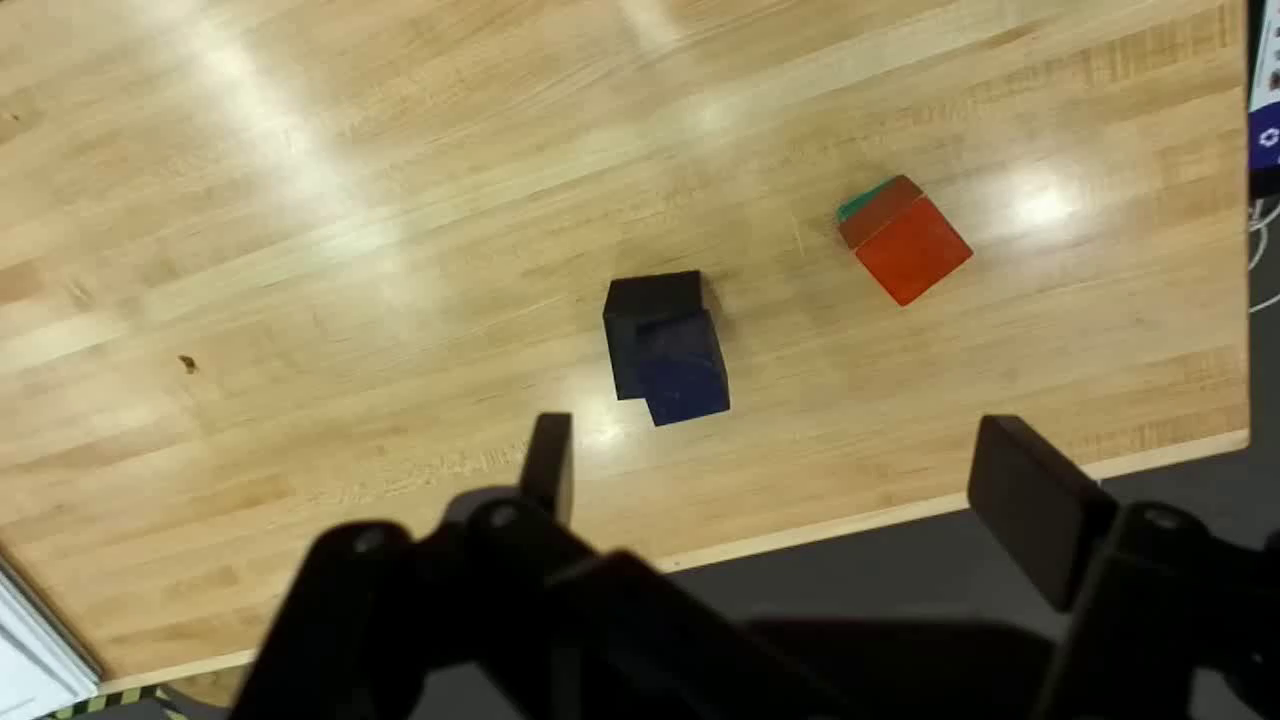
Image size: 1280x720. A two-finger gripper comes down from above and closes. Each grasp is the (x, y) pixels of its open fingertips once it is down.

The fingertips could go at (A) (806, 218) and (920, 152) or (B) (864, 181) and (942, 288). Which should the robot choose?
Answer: B

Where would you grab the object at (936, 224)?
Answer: [[851, 276], [952, 200]]

